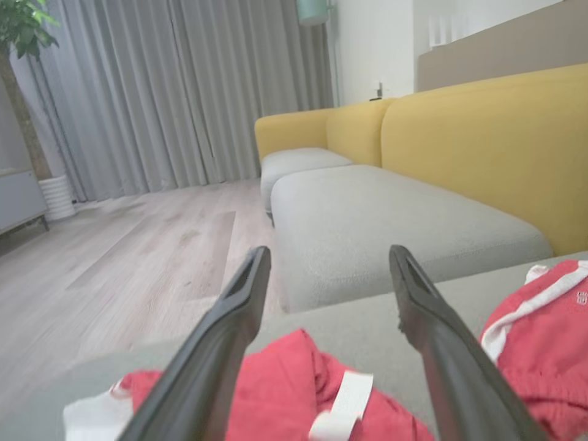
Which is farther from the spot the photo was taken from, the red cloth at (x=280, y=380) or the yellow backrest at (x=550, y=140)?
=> the yellow backrest
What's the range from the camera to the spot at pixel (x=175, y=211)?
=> about 2.56 meters
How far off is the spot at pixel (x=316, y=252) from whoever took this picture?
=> about 0.64 meters
